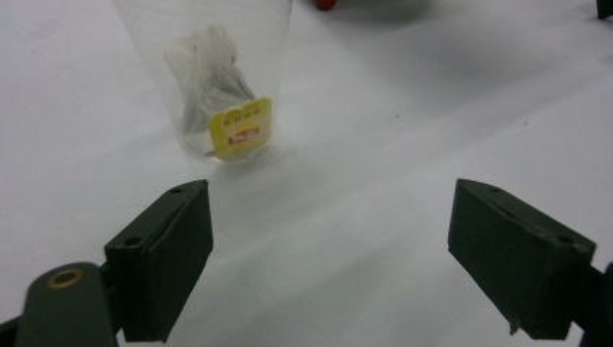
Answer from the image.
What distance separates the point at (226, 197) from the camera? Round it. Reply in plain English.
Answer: Roughly 0.14 meters.
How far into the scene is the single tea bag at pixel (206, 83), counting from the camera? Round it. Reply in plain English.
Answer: Maybe 0.11 meters.
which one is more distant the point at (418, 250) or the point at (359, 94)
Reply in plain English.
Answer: The point at (359, 94) is farther.
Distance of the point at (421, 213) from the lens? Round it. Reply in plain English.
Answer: It's roughly 0.14 meters from the lens.
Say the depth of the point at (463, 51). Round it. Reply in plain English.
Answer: Approximately 0.23 meters.
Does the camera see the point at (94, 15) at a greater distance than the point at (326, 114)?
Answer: yes
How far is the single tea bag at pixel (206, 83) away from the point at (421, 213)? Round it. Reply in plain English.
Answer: My estimate is 0.11 meters.
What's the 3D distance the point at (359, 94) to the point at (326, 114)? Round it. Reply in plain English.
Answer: Best guess: 0.03 meters.
